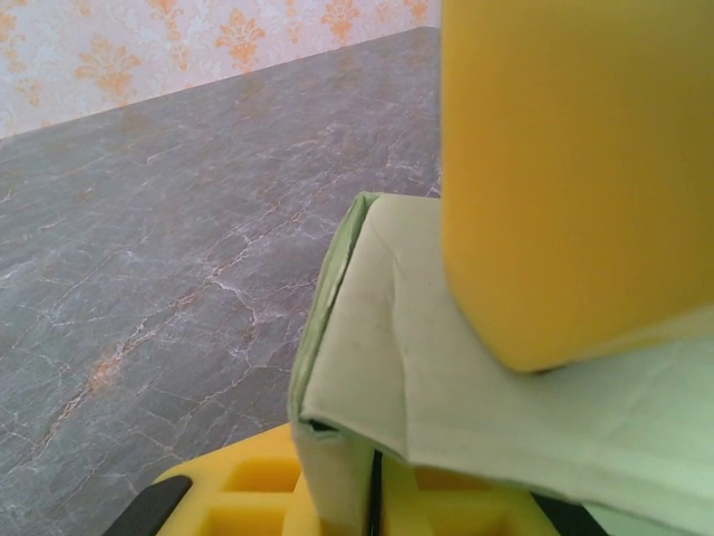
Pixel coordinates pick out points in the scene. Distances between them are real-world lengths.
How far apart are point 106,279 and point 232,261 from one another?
6.3 centimetres

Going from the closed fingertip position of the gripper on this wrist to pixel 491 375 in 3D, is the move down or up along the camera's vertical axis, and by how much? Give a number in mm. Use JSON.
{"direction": "up", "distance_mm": 21}

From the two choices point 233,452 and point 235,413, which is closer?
point 233,452

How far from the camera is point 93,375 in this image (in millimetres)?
172

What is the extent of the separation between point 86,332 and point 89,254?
6.5cm

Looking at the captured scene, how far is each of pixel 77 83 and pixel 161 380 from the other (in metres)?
0.377

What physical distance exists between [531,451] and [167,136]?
384 mm

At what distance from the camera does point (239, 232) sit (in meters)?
0.244

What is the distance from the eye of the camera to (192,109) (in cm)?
41.6

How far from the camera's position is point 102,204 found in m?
0.281

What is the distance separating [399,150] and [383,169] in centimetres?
3.1

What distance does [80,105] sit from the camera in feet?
1.380

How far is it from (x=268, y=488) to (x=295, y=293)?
0.438 feet

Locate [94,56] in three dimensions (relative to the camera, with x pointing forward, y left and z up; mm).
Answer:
(411, 243, 201)

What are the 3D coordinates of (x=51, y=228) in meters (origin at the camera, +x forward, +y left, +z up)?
(0.262, 0.181, 0.024)

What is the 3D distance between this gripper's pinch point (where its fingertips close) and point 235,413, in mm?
76

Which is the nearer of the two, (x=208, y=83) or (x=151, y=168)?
(x=151, y=168)

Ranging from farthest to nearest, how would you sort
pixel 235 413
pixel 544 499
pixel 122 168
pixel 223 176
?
pixel 122 168 > pixel 223 176 > pixel 235 413 > pixel 544 499

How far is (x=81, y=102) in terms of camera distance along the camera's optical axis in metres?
0.421

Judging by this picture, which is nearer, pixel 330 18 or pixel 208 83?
pixel 208 83

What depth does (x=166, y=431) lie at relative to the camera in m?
0.151

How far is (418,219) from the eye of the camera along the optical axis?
0.065 metres

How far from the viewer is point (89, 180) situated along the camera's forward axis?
31.0cm

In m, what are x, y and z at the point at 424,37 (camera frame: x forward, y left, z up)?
(0.589, -0.099, 0.313)

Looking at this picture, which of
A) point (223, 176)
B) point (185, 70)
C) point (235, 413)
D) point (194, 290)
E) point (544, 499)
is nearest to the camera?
point (544, 499)

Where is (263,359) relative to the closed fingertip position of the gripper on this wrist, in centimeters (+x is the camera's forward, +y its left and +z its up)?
(8.0, 3.6, -0.1)

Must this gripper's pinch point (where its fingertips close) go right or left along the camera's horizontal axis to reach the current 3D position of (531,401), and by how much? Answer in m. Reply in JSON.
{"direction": "right", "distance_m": 0.020}
